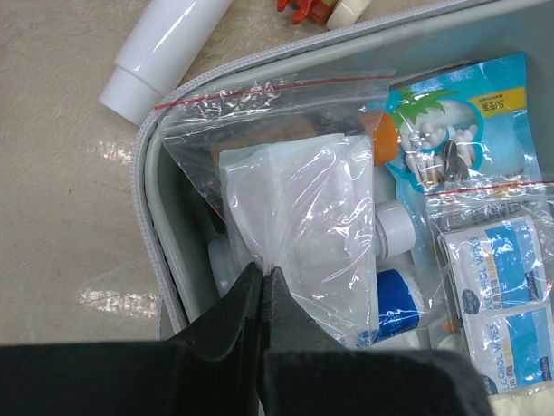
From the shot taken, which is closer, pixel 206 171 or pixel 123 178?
pixel 206 171

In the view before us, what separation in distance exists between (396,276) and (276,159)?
0.09 m

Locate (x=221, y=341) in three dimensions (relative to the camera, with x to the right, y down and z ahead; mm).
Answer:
(-12, 28, 73)

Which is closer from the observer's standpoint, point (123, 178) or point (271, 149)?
point (271, 149)

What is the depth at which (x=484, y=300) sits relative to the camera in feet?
0.61

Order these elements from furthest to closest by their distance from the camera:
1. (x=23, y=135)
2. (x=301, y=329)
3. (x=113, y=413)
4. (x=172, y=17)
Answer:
(x=23, y=135) > (x=172, y=17) > (x=301, y=329) > (x=113, y=413)

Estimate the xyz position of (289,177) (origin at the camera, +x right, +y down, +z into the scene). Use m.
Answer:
(0.005, -0.012, 0.142)

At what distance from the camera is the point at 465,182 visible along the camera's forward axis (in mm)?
194

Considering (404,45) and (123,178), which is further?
(123,178)

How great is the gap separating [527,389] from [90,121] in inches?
11.20

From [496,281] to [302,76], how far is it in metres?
0.15

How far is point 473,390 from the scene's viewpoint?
0.03 metres

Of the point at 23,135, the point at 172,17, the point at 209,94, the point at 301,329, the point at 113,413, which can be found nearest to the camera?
the point at 113,413

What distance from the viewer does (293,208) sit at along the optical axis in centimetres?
14.4

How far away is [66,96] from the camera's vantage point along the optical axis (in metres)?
0.20

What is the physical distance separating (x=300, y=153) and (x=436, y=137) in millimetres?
95

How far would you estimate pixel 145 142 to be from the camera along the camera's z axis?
0.12 m

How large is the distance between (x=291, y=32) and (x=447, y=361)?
21.4 cm

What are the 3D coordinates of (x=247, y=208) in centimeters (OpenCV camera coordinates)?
(-1.1, 0.0, 13.8)

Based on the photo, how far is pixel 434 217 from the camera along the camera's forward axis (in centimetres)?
19.3

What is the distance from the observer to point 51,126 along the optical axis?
0.637 feet

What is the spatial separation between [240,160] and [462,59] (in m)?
0.14

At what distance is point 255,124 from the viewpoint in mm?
142
